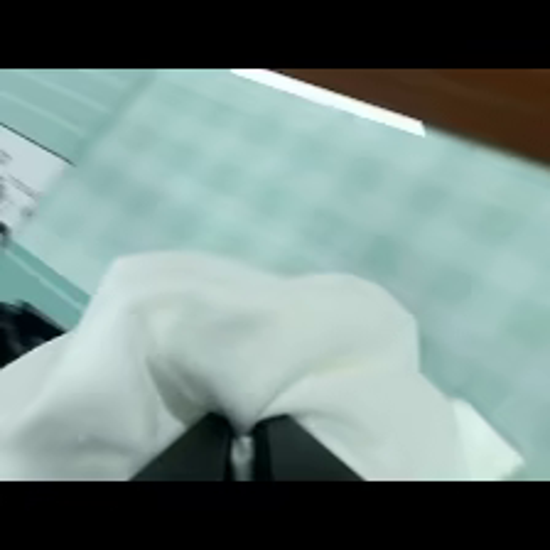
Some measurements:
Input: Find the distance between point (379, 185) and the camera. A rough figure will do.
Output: 63 centimeters
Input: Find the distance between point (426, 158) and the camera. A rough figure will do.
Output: 62 centimeters
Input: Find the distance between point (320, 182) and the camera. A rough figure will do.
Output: 66 centimeters
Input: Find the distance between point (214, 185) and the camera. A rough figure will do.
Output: 72 centimeters
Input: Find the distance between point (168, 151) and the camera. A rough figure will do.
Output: 77 centimeters
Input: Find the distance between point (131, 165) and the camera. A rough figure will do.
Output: 79 centimeters
